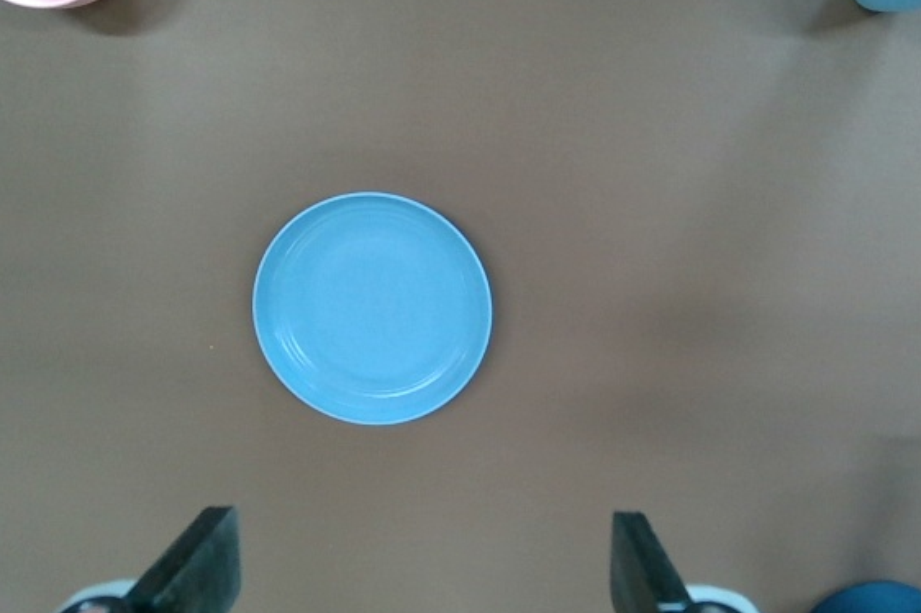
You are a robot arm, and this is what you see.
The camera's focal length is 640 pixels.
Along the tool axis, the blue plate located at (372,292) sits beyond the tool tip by 38.4 cm.
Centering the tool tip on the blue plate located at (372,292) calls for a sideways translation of 7.1 cm left.
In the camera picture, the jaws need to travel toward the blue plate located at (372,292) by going up.
